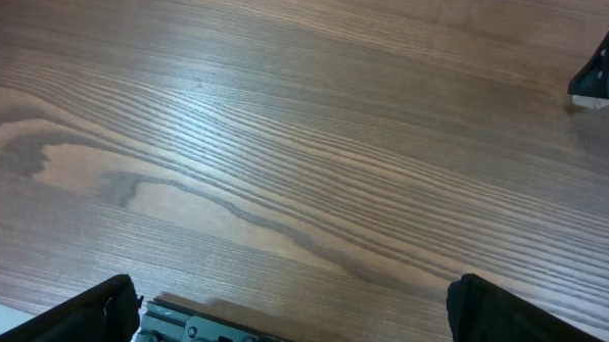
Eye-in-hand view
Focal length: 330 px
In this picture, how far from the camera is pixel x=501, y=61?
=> 39.6 cm.
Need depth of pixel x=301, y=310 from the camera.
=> 35.6 cm.
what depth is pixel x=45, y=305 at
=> 36.3 cm.
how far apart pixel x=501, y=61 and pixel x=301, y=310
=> 37.0 cm.
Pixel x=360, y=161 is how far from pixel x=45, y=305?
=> 39.1 cm.
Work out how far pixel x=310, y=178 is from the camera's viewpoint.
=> 37.9 cm.
